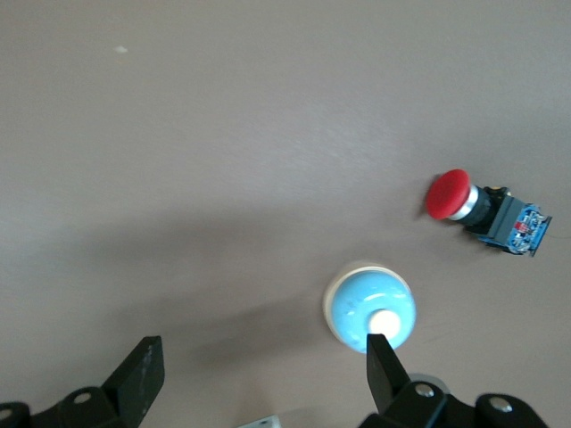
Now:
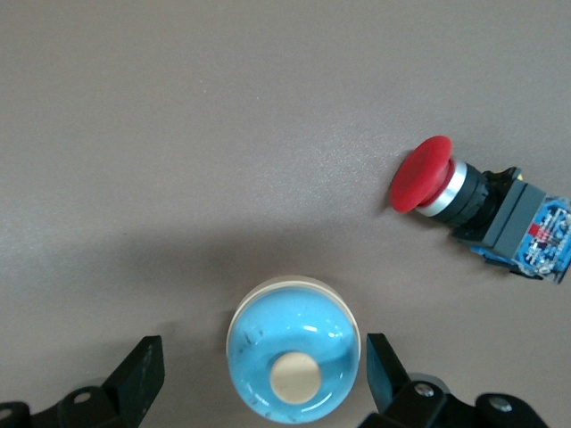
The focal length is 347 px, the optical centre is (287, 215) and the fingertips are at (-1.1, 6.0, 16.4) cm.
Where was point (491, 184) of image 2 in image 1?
[490, 196]
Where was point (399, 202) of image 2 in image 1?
[434, 213]
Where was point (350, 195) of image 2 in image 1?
[397, 207]
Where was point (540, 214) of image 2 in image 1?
[521, 215]
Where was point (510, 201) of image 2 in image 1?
[503, 209]
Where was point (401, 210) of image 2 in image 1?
[436, 218]
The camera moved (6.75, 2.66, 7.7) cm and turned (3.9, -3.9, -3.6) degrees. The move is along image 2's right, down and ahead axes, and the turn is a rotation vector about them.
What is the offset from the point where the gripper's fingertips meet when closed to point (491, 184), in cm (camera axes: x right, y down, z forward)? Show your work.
In image 1: (490, 196)
Lens distortion: small
Without the rotation = (490, 196) rotated by (-3.9, 3.9, 3.6) degrees = (523, 233)
Shift in y = 233 - 184 = 49 px
Pixels from centre = 233 - 215 = 18 px
Depth = (focal length * move down - pixels from centre * move ahead) / shift = (347 * 2.66 - 18 * 7.7) / 49 = (923.02 - 138.6) / 49 = 784.42 / 49 = 16.0 cm
Right of the camera = (x - centre x) * depth / focal length = (491 - 287) * 16.0 / 347 = 9.4 cm
Down from the camera = (y - centre y) * depth / focal length = (184 - 215) * 16.0 / 347 = -1.4 cm
Offset = (right, down, depth) - fingertips = (9.4, -1.4, 16.0) - (-1.1, 6.0, 16.4) = (10.5, -7.4, -0.4) cm
If I closed now, would that point be between the fingertips? no
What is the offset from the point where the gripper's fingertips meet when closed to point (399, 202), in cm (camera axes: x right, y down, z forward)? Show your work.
In image 1: (434, 213)
Lens distortion: small
Without the rotation = (434, 213) rotated by (-3.9, 3.9, 3.6) degrees = (462, 247)
Shift in x = 462 - 399 = 63 px
Pixels from centre = 462 - 287 = 175 px
Depth = (focal length * move right - pixels from centre * move ahead) / shift = (347 * 6.75 - 175 * 7.7) / 63 = (2342.25 - 1347.5) / 63 = 994.75 / 63 = 15.8 cm
Right of the camera = (x - centre x) * depth / focal length = (399 - 287) * 15.8 / 347 = 5.1 cm
Down from the camera = (y - centre y) * depth / focal length = (202 - 215) * 15.8 / 347 = -0.6 cm
Offset = (right, down, depth) - fingertips = (5.1, -0.6, 15.8) - (-1.1, 6.0, 16.4) = (6.2, -6.6, -0.6) cm
If I closed now, would that point be between the fingertips? no
